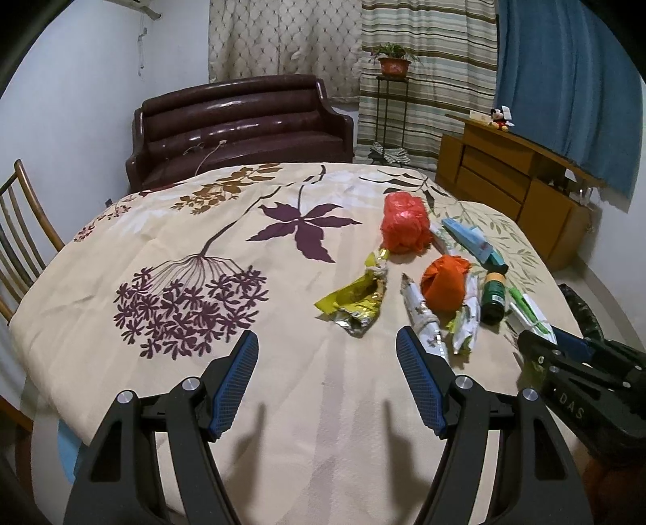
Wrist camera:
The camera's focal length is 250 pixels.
(1) What's the as-the-crow-flies distance from point (229, 111) to the counter at pixel (283, 404)?
Solution: 2.431 meters
(2) From this vantage point, how far off is the counter at pixel (283, 404)?
Solution: 0.132 meters
(3) Can you tell how far point (229, 111) is from the camera?
Solution: 1.799 meters
(4) Point (286, 115) — depth?
Solution: 2.033 meters
(5) Estimate how far from the lens point (240, 175) is.
Solution: 0.474 meters
(6) At what distance from the camera does point (211, 349) appear?
Solution: 0.158 meters
(7) Which is farther out, point (166, 437) or point (277, 96)?
Solution: Point (277, 96)
